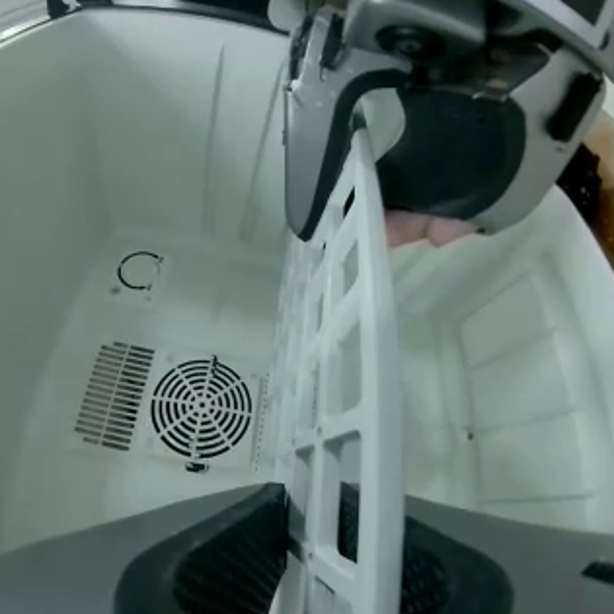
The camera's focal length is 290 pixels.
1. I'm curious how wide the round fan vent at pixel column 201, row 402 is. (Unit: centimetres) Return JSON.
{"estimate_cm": 8.3}
